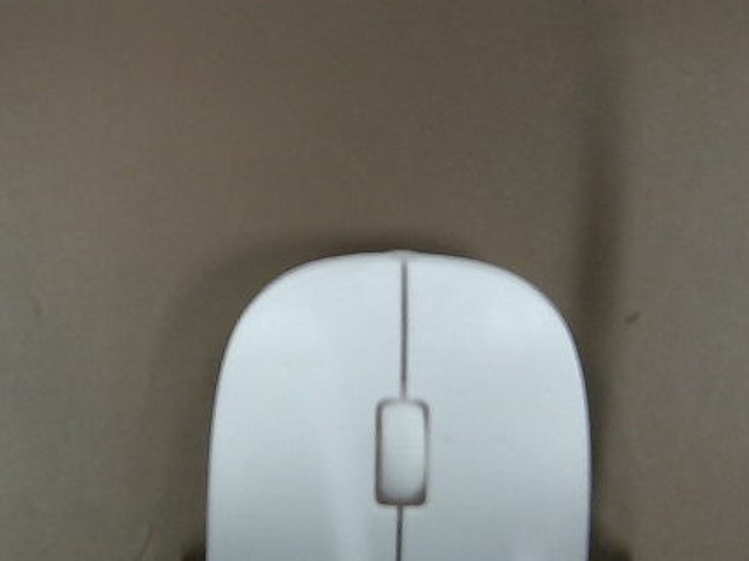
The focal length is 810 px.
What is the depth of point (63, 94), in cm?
12.8
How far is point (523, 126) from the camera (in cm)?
12.8
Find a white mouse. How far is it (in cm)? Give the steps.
Position in the image: (398, 533)
Edges: (209, 493), (587, 493)
Size in pixels = 587 − 209 = 378 px
True size ≈ 5.8 cm
Distance from the camera = focal length × true size / size in pixels = 810 × 5.8 / 378 = 12.4 cm
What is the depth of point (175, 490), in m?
0.146
